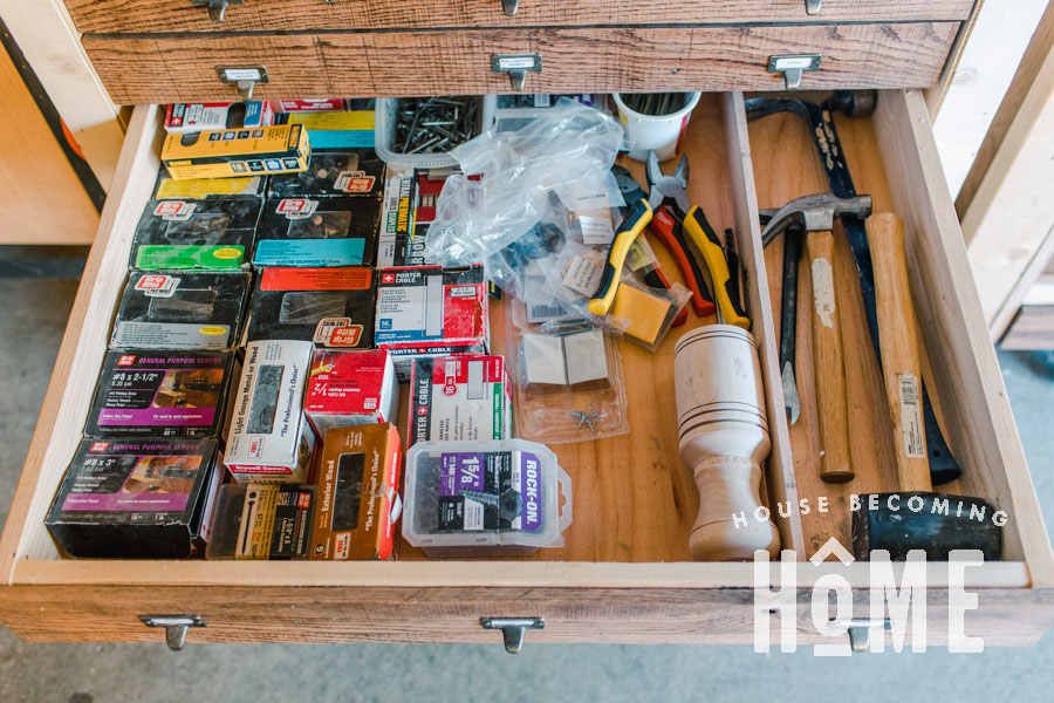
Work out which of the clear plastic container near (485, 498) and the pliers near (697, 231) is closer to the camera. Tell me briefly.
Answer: The clear plastic container is nearer the lens.
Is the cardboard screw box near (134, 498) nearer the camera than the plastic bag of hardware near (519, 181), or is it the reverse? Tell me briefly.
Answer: The cardboard screw box.
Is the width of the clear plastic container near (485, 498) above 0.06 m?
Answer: yes
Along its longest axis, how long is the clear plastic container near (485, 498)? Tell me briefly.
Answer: Around 0.131 m, longest side.
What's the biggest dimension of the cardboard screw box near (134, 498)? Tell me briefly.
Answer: About 0.141 m, I think.
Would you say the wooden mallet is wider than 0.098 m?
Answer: no
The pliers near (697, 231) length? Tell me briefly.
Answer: Roughly 0.179 m.
